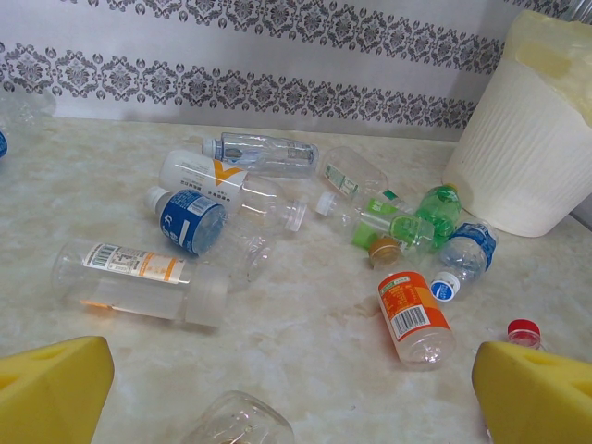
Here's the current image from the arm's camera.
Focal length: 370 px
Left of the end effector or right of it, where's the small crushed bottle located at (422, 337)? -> right
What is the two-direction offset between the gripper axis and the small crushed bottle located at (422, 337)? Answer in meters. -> right: 0.127 m / down: 0.182 m
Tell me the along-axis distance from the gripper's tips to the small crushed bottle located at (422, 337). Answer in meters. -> roughly 0.202 m
